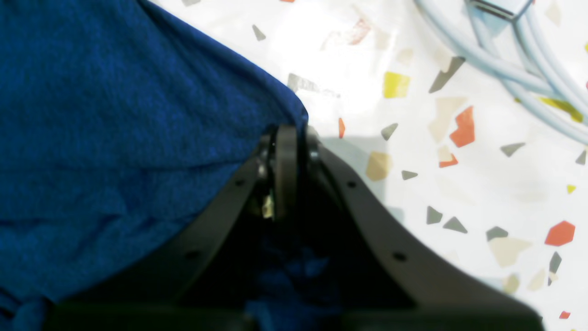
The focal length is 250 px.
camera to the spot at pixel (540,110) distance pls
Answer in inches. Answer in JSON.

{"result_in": 3.6}

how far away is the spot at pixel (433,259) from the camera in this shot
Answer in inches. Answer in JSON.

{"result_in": 2.3}

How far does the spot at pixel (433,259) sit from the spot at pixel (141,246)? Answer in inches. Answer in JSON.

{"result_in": 4.9}

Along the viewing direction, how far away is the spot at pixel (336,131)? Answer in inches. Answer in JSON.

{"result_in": 4.1}

